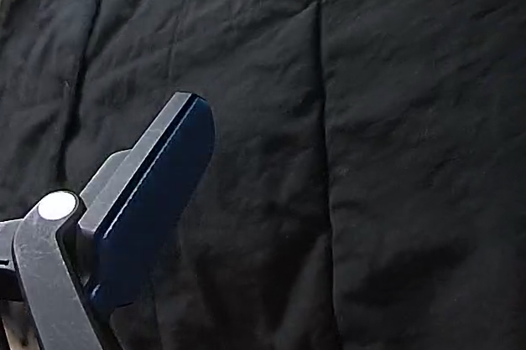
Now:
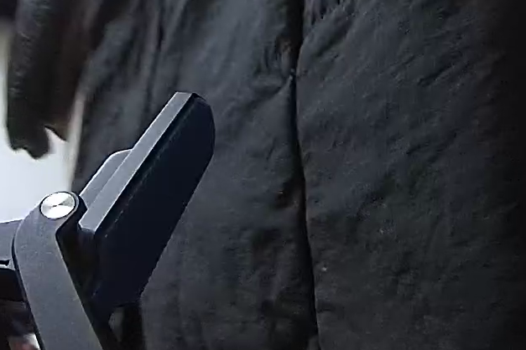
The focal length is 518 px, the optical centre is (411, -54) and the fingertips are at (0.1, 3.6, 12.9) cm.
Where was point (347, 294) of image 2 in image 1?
[372, 190]
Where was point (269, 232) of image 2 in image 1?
[282, 138]
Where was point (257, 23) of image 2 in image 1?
out of view
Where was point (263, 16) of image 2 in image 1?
out of view
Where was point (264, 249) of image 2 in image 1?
[275, 153]
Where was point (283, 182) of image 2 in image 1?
[303, 94]
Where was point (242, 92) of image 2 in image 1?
[246, 12]
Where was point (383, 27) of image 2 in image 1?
out of view
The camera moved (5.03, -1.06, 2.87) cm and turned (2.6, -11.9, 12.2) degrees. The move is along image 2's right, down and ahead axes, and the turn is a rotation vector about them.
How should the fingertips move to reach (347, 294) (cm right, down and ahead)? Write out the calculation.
Match in image 1: (372, 190)
Lens distortion: too large to triangulate
Depth ≈ 10.7 cm
Right of the camera ≈ -1.6 cm
Down from the camera ≈ 8.7 cm
From the fingertips = (right, down, depth) - fingertips = (-1.6, 8.7, 10.7) - (0.1, 3.6, 12.9) = (-1.7, 5.1, -2.2) cm
Would the fingertips close on that exact spot? no
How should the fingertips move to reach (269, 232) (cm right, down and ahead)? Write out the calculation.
Match in image 1: (282, 138)
Lens distortion: too large to triangulate
Depth ≈ 13.9 cm
Right of the camera ≈ -4.4 cm
Down from the camera ≈ 8.9 cm
From the fingertips = (right, down, depth) - fingertips = (-4.4, 8.9, 13.9) - (0.1, 3.6, 12.9) = (-4.5, 5.3, 1.0) cm
Would the fingertips close on that exact spot? no
